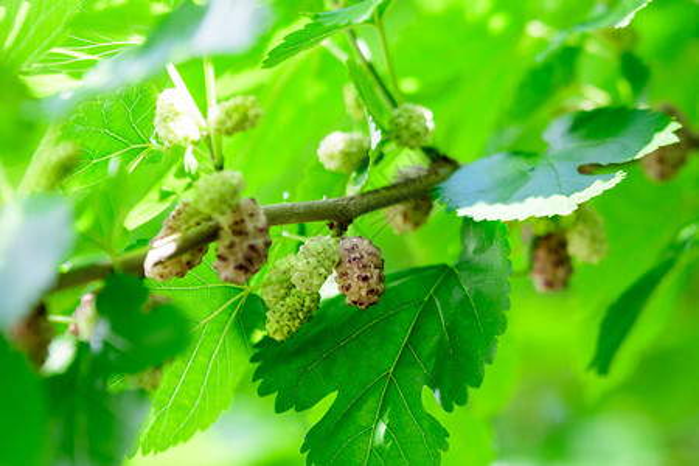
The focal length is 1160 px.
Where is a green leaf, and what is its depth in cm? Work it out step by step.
Location: (556, 166)
Edges: (451, 207), (678, 123)
Apparent span = √((678 - 451)² + (207 - 123)²) = 242 px
Real span ≈ 6.5 cm
Depth = focal length × real span / apparent span = 1160 × 6.5 / 242 = 31.2 cm
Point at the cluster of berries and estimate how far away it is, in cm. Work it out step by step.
Location: (230, 236)
Edges: (151, 277), (257, 202)
Apparent span = √((257 - 151)² + (277 - 202)²) = 130 px
Real span ≈ 2.9 cm
Depth = focal length × real span / apparent span = 1160 × 2.9 / 130 = 25.9 cm
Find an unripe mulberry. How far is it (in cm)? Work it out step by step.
Location: (243, 243)
Edges: (232, 281), (252, 199)
Apparent span = √((252 - 232)² + (281 - 199)²) = 84 px
Real span ≈ 1.9 cm
Depth = focal length × real span / apparent span = 1160 × 1.9 / 84 = 26.2 cm
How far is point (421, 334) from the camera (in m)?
0.304
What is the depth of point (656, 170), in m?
0.408
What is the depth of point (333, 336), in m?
0.302
